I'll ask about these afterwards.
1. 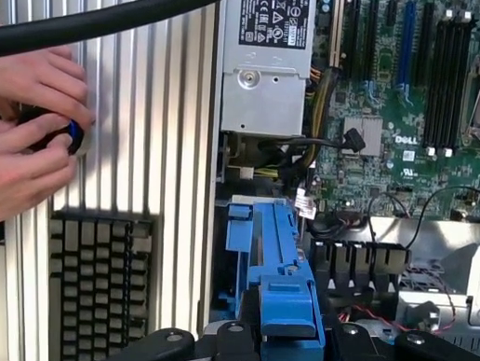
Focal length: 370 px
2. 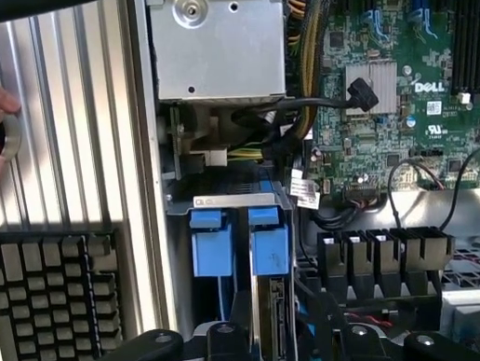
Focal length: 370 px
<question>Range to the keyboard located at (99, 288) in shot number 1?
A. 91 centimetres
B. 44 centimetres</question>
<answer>B.</answer>
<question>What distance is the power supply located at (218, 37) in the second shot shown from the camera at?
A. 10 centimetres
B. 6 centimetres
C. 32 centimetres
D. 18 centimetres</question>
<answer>D.</answer>
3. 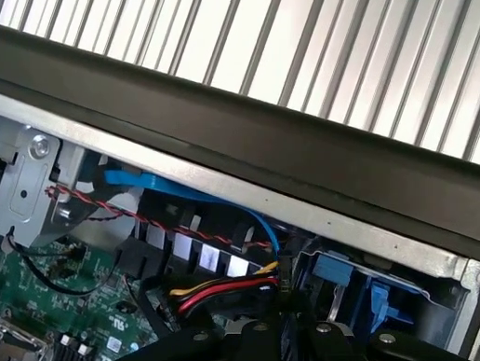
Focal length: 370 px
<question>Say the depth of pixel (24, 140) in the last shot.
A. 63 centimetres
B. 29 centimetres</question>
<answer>B.</answer>
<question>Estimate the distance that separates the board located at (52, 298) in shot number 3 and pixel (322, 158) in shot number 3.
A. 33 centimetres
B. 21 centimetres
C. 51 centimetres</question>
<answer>A.</answer>
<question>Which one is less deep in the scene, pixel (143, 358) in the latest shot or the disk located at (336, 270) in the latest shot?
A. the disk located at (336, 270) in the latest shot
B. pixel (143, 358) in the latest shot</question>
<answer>B.</answer>
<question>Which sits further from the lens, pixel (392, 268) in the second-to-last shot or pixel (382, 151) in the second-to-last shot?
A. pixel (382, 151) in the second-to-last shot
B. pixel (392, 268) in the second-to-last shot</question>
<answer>A.</answer>
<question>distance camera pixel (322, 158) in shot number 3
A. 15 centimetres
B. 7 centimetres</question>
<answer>A.</answer>
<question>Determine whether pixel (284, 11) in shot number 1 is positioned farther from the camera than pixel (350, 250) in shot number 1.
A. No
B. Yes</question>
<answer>A.</answer>
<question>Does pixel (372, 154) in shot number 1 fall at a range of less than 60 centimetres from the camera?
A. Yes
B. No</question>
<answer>A.</answer>
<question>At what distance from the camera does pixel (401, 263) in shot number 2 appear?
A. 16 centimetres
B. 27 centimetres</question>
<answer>B.</answer>
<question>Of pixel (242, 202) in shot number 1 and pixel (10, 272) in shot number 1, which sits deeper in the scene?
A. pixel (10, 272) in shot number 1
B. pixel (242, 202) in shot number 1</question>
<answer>A.</answer>
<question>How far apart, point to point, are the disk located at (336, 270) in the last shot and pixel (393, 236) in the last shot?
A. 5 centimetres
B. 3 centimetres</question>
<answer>B.</answer>
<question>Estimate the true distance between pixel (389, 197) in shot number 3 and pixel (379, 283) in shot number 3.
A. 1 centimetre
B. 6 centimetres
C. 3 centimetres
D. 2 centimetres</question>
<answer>B.</answer>
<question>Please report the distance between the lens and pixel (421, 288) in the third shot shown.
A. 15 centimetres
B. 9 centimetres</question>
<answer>A.</answer>
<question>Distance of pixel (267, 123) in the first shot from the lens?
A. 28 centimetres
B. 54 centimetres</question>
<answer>A.</answer>
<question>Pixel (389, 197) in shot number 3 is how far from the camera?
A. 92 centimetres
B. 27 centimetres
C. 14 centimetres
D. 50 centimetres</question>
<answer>C.</answer>
